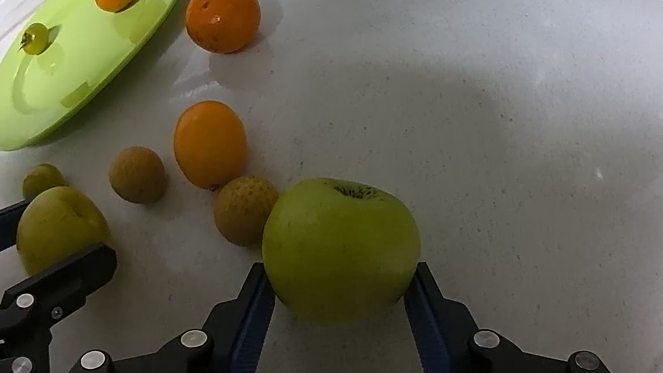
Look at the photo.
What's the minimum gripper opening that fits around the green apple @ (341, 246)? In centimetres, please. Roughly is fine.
I'd say 5 centimetres.
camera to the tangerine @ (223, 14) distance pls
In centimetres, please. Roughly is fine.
I'd say 16 centimetres.
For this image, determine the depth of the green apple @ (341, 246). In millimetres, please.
The depth is 92 millimetres.
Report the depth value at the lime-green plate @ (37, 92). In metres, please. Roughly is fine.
About 0.20 metres.
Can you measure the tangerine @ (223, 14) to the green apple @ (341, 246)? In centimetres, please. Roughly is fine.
Straight line: 14 centimetres.
